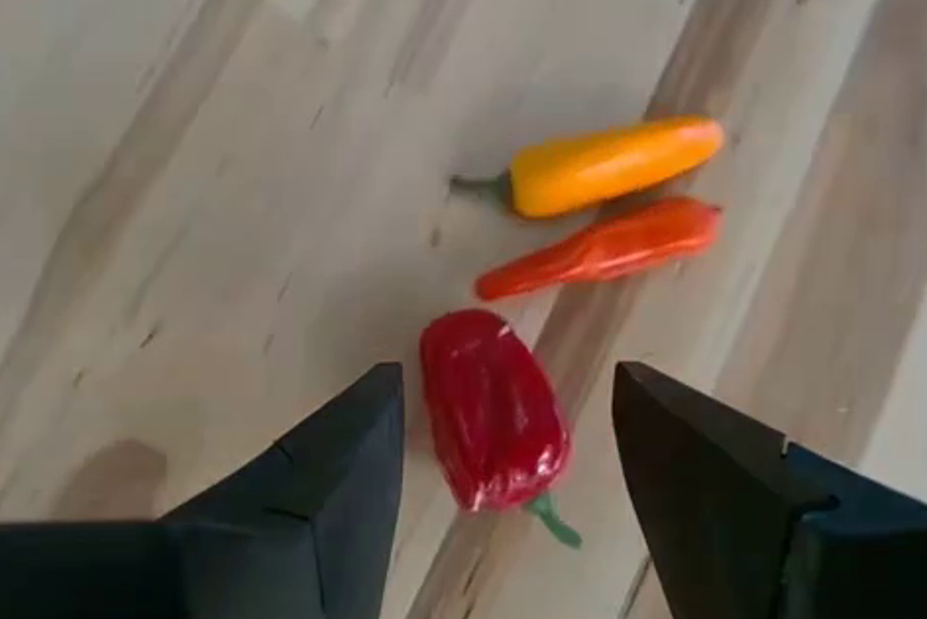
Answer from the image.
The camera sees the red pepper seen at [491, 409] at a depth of 12 centimeters.
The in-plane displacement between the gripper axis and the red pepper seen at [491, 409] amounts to 0 centimeters left and 1 centimeter down.
